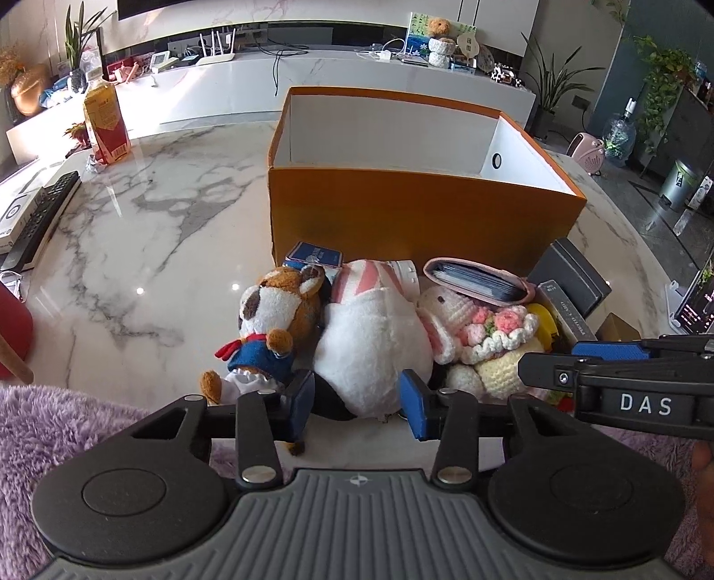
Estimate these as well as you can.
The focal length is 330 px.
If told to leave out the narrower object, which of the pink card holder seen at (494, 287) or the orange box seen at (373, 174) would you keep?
the orange box
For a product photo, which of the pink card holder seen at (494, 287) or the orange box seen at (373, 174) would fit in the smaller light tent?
the pink card holder
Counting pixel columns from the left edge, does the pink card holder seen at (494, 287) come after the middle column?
yes
